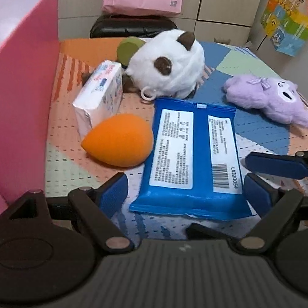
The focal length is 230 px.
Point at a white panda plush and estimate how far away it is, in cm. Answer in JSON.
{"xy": [169, 65], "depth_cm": 21.2}
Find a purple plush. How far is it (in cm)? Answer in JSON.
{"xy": [270, 102], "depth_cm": 24.3}
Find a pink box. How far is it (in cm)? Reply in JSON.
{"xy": [12, 105], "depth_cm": 9.3}
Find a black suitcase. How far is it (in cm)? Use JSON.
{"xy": [132, 24], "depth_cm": 81.2}
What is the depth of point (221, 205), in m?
0.147
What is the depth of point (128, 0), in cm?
77.8
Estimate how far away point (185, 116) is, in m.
0.217
